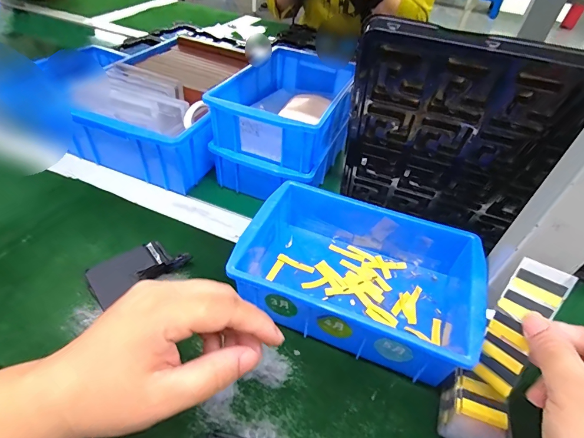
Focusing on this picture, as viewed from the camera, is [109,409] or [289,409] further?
[289,409]

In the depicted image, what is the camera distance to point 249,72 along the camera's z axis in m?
0.437

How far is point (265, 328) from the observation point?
198 mm

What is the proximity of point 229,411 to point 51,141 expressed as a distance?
18.26 inches

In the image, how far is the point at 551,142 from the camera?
261mm

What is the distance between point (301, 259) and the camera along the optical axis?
1.205ft

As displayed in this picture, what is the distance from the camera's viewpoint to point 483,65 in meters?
0.234

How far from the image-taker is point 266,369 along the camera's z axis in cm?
28.6

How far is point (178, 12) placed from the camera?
1046 mm

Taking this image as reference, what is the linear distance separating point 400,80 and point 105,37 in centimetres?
110.8

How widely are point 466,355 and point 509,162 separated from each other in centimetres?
16.5

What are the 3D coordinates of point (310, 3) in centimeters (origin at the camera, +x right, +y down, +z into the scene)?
(5.3, -61.0, 99.2)

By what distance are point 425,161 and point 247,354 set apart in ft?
0.794

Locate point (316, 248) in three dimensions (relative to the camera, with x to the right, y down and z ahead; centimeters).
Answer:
(2.6, 3.2, 37.8)

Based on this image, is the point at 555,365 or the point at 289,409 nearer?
the point at 555,365

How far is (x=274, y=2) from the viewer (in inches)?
40.21

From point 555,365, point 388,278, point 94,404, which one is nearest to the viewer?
point 94,404

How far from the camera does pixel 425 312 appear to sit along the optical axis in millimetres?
322

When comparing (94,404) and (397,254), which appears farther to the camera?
(397,254)

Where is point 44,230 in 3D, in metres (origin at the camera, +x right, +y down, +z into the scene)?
(-0.264, 0.012, 0.374)

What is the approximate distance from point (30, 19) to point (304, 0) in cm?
72.2

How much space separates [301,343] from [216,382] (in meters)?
0.132

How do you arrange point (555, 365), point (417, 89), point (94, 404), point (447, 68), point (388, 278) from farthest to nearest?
point (388, 278) > point (417, 89) > point (447, 68) > point (555, 365) > point (94, 404)
